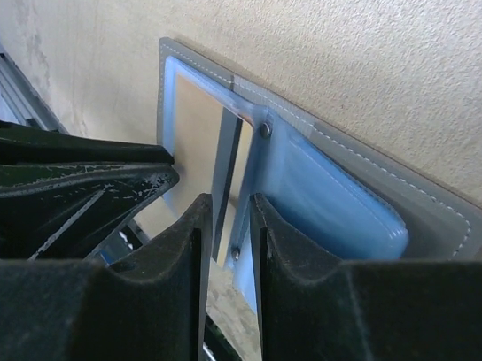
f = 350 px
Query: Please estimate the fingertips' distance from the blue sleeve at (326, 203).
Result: Something like 0.046 m.
